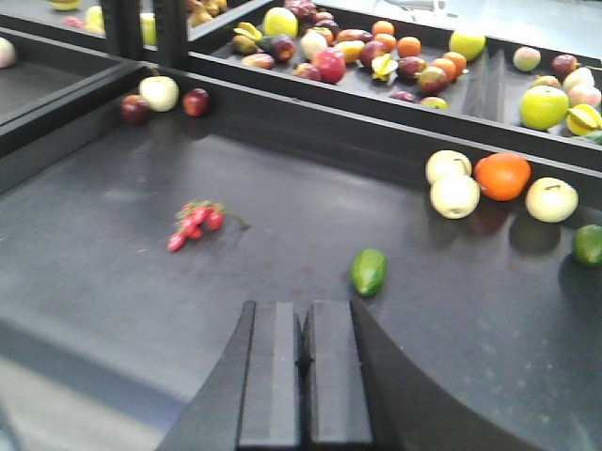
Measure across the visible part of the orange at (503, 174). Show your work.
Actual size ~ 9.3 cm
Edges: (495, 153), (513, 198)
Size in the image = sqrt((513 - 495)**2 + (198 - 153)**2) = 48 px
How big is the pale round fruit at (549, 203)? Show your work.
Actual size ~ 8.0 cm
Edges: (542, 221), (560, 180)
Size in the image = sqrt((560 - 542)**2 + (221 - 180)**2) = 45 px
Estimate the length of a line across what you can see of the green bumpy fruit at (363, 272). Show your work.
Actual size ~ 4.8 cm
Edges: (351, 272), (385, 272)
Size in the image = 385 - 351 = 34 px
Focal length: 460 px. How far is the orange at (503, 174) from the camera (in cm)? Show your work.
Depth = focal length * actual size / size in the image = 460 * 9.3 / 48 = 89.1 cm
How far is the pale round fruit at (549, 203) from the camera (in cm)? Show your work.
Depth = focal length * actual size / size in the image = 460 * 8.0 / 45 = 81.8 cm
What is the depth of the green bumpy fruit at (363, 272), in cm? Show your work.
Depth = focal length * actual size / size in the image = 460 * 4.8 / 34 = 64.9 cm
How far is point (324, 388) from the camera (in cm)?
8.9
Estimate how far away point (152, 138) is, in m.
0.98
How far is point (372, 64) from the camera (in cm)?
132.3
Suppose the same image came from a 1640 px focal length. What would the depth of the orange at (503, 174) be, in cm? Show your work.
Depth = focal length * actual size / size in the image = 1640 * 9.3 / 48 = 317.8 cm
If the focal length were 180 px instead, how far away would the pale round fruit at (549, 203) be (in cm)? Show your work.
Depth = focal length * actual size / size in the image = 180 * 8.0 / 45 = 32.0 cm
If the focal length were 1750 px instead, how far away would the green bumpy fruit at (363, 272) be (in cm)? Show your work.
Depth = focal length * actual size / size in the image = 1750 * 4.8 / 34 = 247.1 cm
